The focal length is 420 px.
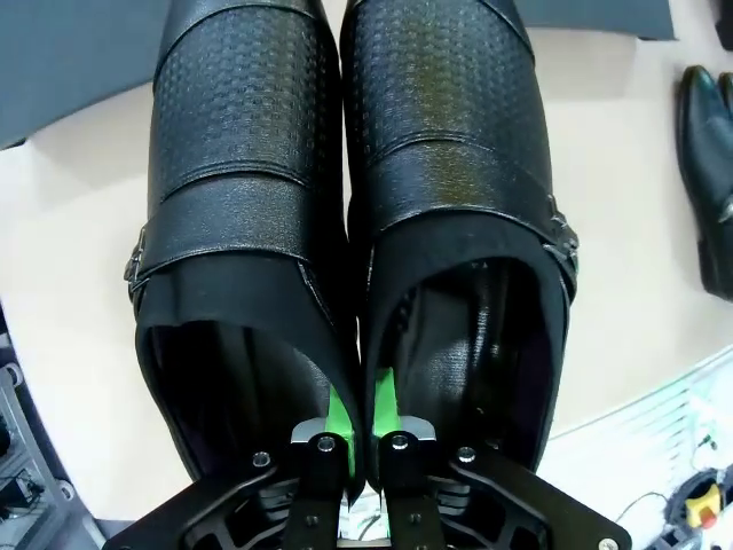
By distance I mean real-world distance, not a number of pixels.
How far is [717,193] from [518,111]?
0.381 meters

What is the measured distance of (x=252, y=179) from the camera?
0.113 m

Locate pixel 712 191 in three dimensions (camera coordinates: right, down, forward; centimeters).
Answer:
(37.1, -9.6, 32.5)

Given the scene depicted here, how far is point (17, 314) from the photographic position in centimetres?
29.1

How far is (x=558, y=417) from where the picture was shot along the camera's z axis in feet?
1.223

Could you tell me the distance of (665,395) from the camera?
1.814ft

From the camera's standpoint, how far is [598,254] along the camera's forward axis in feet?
1.162

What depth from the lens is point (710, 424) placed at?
531 mm

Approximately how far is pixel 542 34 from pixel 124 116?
14.88 inches

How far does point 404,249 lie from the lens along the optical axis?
109mm

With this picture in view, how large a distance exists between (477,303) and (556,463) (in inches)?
21.72

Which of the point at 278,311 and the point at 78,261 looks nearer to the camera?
the point at 278,311

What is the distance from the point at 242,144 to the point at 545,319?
103 mm

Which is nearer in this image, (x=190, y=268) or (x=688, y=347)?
(x=190, y=268)

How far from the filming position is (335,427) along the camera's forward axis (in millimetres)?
111

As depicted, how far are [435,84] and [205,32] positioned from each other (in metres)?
0.083

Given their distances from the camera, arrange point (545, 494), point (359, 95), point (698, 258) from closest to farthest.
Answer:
point (545, 494)
point (359, 95)
point (698, 258)

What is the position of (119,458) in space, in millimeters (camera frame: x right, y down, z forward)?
(-234, 169, 322)

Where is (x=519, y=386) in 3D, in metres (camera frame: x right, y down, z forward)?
(0.052, 0.035, 0.130)

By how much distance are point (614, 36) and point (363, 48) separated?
37.1cm

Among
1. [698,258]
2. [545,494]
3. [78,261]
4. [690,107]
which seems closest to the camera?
[545,494]

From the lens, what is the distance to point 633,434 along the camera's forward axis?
555 millimetres

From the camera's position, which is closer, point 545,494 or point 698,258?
point 545,494
